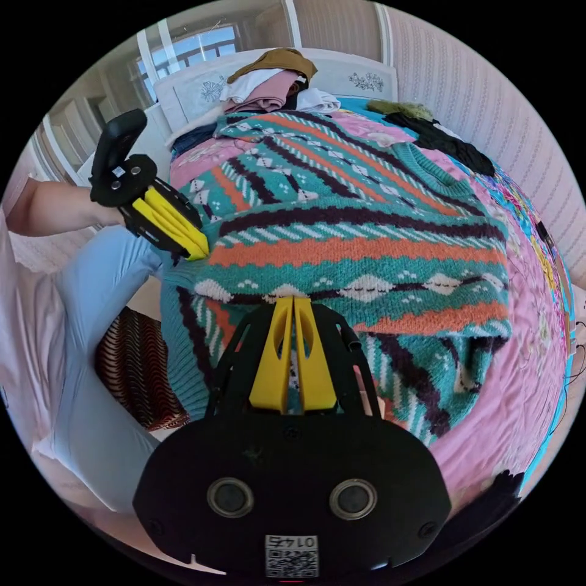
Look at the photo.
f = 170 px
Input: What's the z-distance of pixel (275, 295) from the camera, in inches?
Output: 5.5 inches
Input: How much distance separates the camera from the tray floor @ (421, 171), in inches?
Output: I can't find the tray floor in this picture.
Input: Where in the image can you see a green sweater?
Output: (342, 183)
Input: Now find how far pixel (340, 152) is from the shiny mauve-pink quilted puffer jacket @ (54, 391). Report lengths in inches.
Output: I don't see the shiny mauve-pink quilted puffer jacket anywhere in the frame.
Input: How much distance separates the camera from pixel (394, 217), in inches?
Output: 6.2 inches
